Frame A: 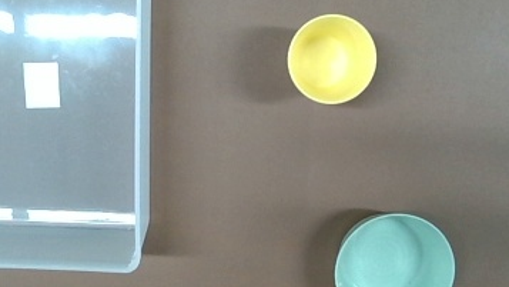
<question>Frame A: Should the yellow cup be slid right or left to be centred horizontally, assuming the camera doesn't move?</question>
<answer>Left.</answer>
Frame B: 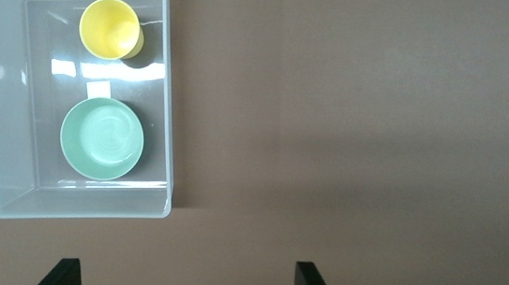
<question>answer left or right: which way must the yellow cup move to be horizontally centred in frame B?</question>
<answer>Right.</answer>
